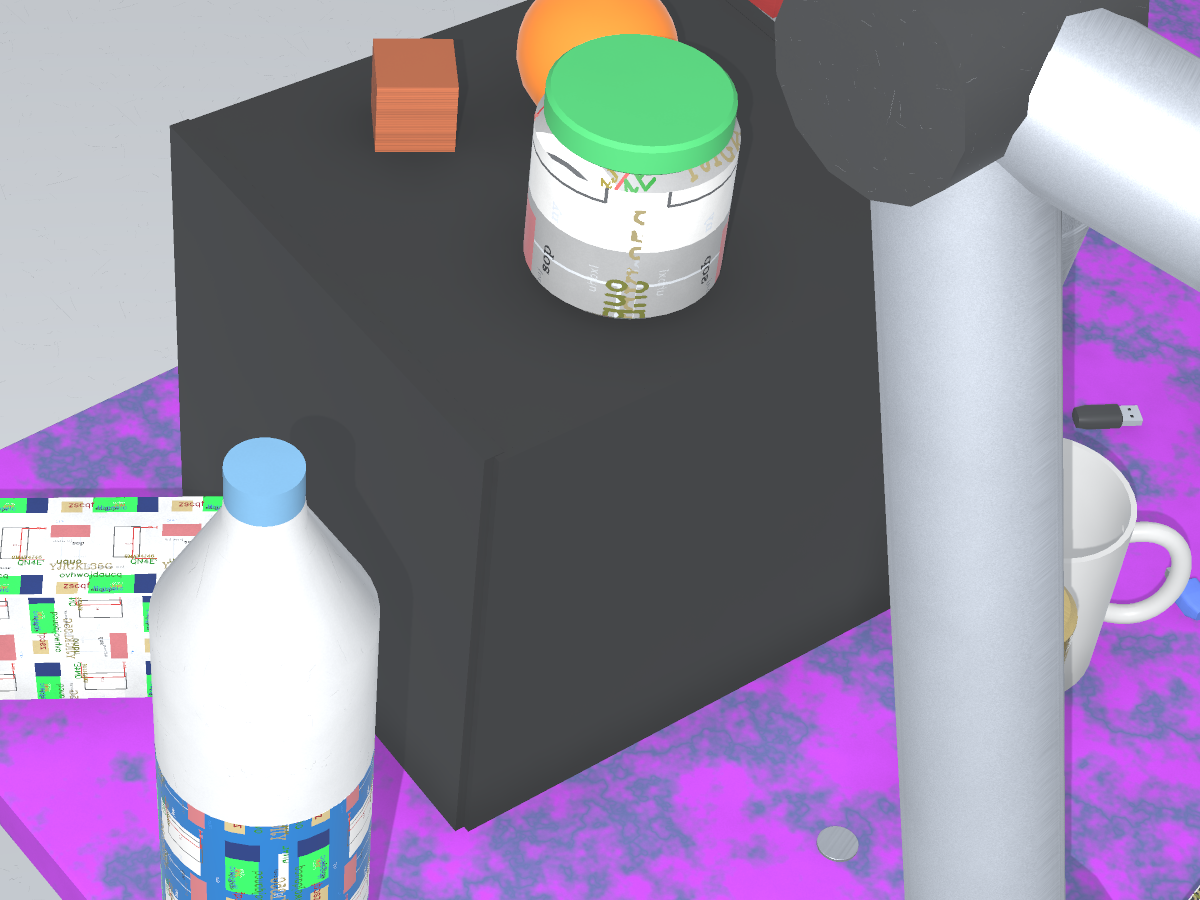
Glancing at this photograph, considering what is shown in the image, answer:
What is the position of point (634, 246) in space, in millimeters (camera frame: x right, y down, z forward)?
(14, -84, 1100)

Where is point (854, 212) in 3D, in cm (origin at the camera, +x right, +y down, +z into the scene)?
(11.5, -10.7, 120.1)

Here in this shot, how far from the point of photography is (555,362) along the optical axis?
3.654 ft

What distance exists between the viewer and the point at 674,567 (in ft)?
3.954

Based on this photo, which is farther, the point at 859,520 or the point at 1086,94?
the point at 859,520

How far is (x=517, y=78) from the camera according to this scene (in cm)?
125.0

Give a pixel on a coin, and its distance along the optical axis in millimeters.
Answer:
(837, 844), 1251 millimeters

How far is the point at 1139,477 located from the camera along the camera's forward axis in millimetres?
1448

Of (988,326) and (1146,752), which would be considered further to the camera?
(1146,752)

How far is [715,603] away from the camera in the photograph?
124.9cm

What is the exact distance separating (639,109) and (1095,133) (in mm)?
380

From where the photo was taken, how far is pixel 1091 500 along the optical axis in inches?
52.21

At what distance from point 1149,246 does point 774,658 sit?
60.1 cm

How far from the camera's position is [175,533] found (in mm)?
1257

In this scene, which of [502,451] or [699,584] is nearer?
[502,451]

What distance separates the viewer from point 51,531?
1252mm

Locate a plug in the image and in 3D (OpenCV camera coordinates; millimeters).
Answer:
[1106, 416], at (279, -18, 1466)

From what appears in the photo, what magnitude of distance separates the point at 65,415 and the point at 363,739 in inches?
66.56

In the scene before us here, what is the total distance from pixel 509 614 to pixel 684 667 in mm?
151
